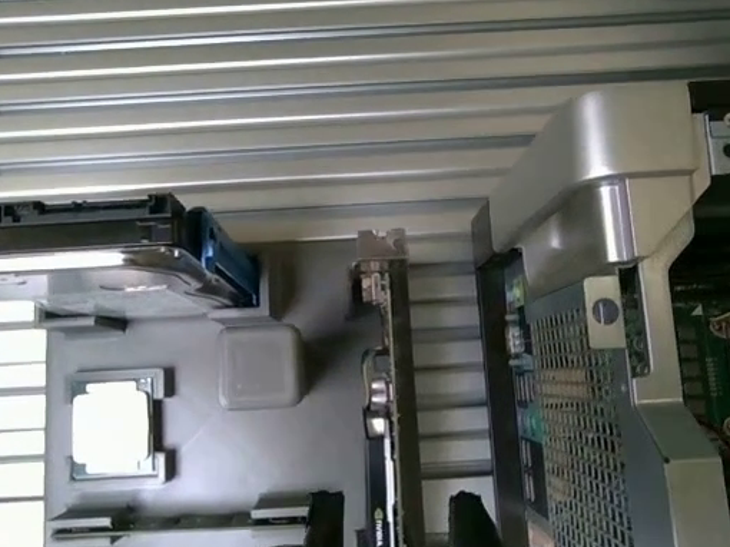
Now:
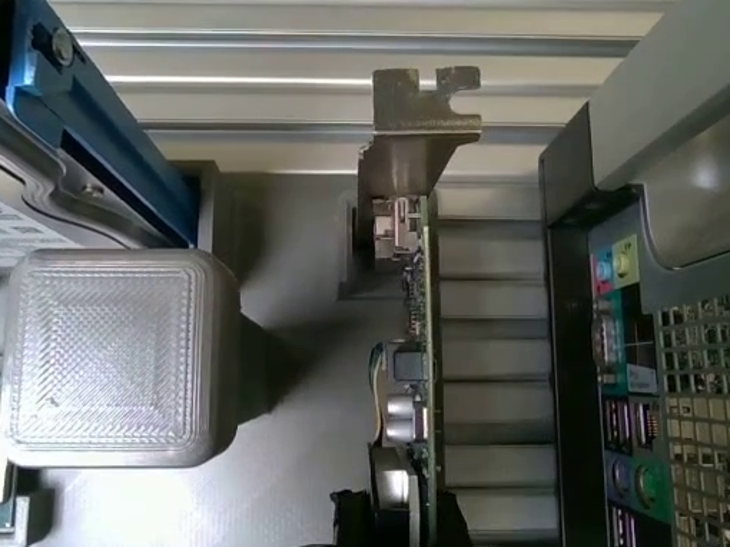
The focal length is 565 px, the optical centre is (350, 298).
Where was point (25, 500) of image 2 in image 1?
[161, 454]
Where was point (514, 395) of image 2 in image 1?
[462, 376]
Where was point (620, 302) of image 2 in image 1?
[517, 316]
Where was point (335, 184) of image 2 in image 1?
[340, 245]
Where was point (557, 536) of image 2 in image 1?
[490, 462]
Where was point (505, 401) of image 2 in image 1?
[457, 380]
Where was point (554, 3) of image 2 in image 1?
[481, 111]
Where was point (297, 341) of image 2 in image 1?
[321, 349]
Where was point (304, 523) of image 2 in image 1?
[332, 462]
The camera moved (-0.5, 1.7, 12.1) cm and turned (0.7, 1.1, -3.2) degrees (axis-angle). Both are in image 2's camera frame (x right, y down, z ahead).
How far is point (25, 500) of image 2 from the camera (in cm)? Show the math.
In image 1: (161, 454)
Lens distortion: small
Corrected for the turn = (161, 454) rotated by (-0.7, -1.1, 3.2) degrees = (139, 451)
Shift in x = 139 - 25 = 114 px
Pixels from centre = 139 - 350 = -211 px
Depth = (focal length × move right - pixels from centre × move ahead) / shift = (565 × (-0.5) - (-211) × 12.1) / 114 = (-282.5 - (-2553.1)) / 114 = 2270.6 / 114 = 19.9 cm
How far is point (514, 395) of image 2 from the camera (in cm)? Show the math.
In image 1: (462, 376)
Lens distortion: small
Corrected for the turn = (462, 376) rotated by (-0.7, -1.1, 3.2) degrees = (446, 389)
Shift in x = 446 - 514 = -68 px
Pixels from centre = 446 - 350 = 96 px
Depth = (focal length × move right - pixels from centre × move ahead) / shift = (565 × (-0.5) - 96 × 12.1) / (-68) = (-282.5 - 1161.6) / (-68) = -1444.1 / (-68) = 21.2 cm
